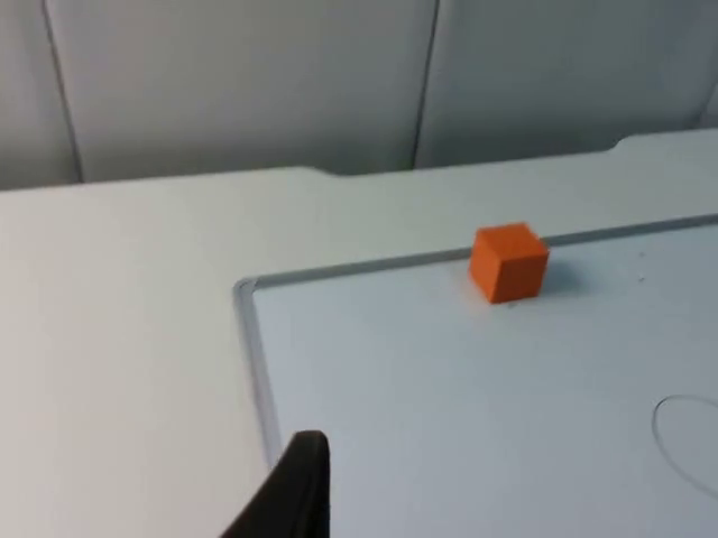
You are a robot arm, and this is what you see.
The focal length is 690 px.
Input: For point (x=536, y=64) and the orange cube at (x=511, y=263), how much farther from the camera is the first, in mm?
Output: 225 millimetres.
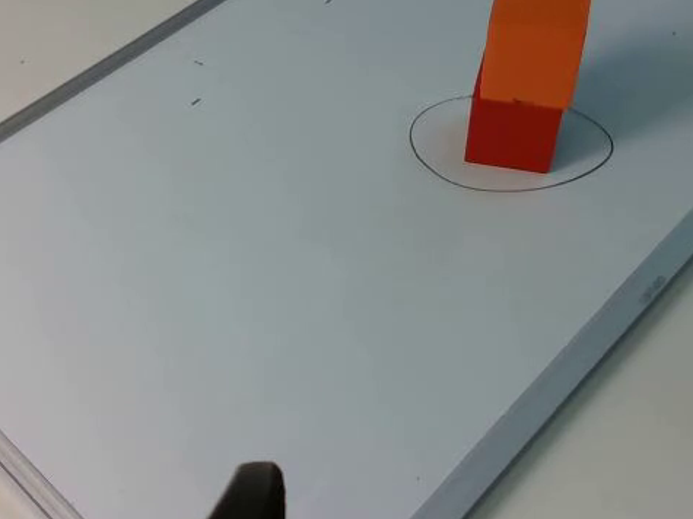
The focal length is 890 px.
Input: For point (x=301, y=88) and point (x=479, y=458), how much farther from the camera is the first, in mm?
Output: 180 millimetres.
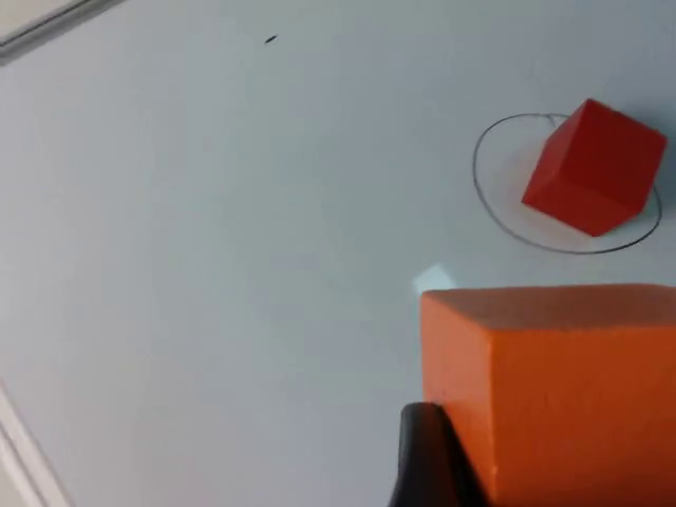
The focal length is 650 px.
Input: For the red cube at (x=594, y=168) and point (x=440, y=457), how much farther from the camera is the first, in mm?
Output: 256 millimetres.
